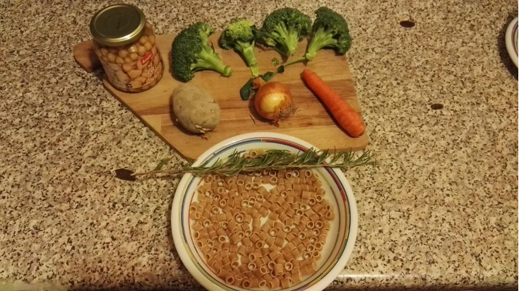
Q1. Distance of the pile of dry pasta @ (x=261, y=226) from the lens? I need it in cm.
A1. 64.1 cm.

Q2. depth from camera for the glass jar @ (x=126, y=47)
I need it in cm.
A2. 66.6 cm.

Q3. Find the depth of the metal jar lid @ (x=117, y=25). I need it in cm.
A3. 66.1 cm.

Q4. Tell me how far into the scene the surface at (x=74, y=239) sits, measured from the camera. I need it in cm.
A4. 63.9 cm.

Q5. Depth to the surface at (x=102, y=131), please. I need it in cm.
A5. 72.3 cm.

Q6. Could you estimate how far the rosemary sprig @ (x=271, y=162) is from the camera? I need it in cm.
A6. 64.7 cm.

Q7. What's the depth of the surface at (x=318, y=137) in this frame? I need it in cm.
A7. 70.3 cm.

